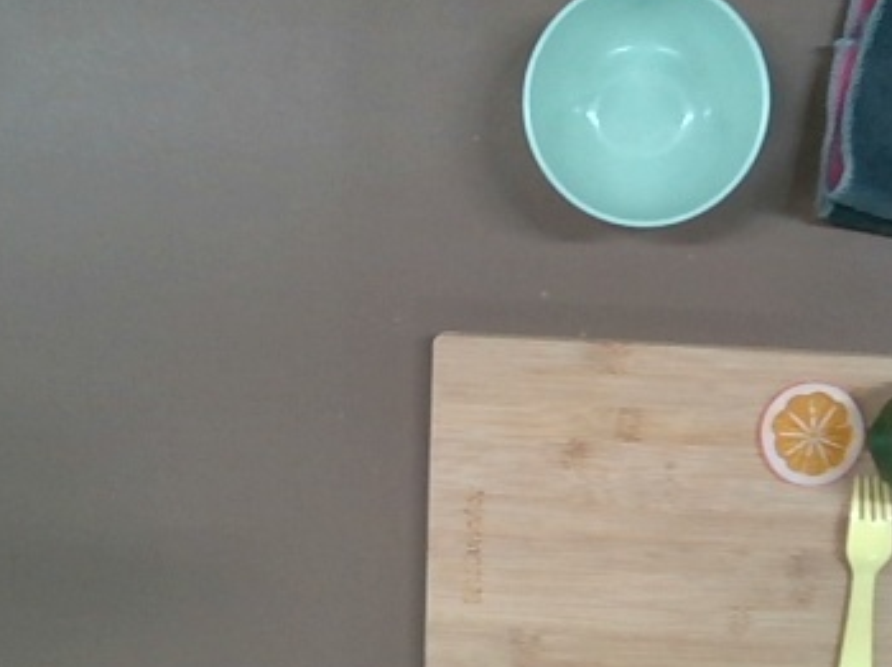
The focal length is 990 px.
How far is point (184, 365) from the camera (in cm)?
56.9
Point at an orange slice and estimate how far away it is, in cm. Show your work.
Position in the image: (814, 421)
Opposite edges: (811, 383), (811, 484)
Apparent size = 484 - 383 = 101 px
Actual size ≈ 5.8 cm
Distance from the camera = focal length * actual size / apparent size = 990 * 5.8 / 101 = 56.9 cm
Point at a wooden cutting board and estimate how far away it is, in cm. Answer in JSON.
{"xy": [638, 591], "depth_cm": 57.2}
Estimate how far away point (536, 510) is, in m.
0.565
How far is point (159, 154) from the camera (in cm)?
55.0
